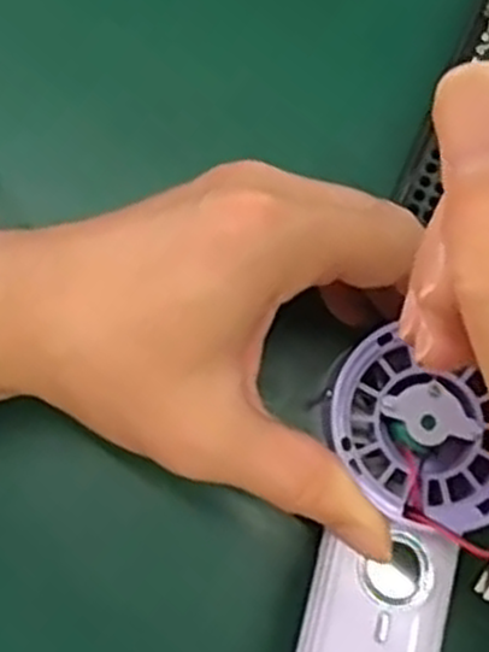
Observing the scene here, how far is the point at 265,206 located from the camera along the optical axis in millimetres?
247

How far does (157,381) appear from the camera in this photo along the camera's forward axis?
25.1cm

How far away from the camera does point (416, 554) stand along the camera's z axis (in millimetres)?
292

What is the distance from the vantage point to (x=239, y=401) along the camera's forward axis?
25.9cm

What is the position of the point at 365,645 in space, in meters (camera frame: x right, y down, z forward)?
(0.035, 0.093, 0.287)

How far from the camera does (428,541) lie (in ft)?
0.960

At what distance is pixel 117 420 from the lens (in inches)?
10.10

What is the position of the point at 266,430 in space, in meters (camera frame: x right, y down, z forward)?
(0.006, 0.028, 0.263)

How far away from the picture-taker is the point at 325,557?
297 mm

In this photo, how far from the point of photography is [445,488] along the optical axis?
0.288 metres

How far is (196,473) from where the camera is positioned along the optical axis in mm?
261

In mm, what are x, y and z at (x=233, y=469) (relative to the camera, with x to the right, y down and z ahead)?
(-4, 39, 262)
